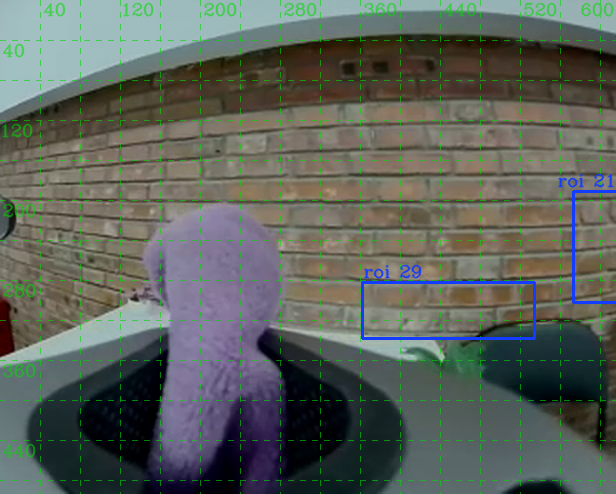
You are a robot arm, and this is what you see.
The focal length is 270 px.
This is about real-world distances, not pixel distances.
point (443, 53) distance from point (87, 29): 98.9 cm
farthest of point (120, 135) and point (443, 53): point (120, 135)
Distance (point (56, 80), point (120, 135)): 28.9 cm
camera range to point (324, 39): 51.8 cm
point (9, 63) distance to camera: 49.1 cm
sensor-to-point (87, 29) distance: 45.6 cm
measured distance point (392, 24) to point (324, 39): 15.4 cm
